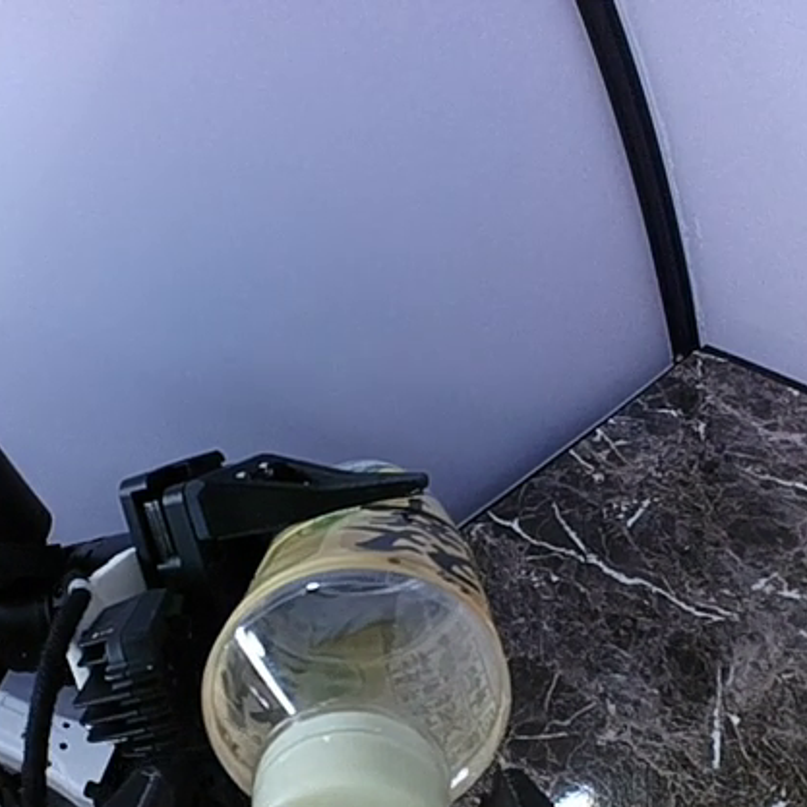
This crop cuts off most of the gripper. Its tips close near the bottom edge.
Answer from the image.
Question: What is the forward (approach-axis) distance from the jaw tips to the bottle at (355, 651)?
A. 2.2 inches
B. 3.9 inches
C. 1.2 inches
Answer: C. 1.2 inches

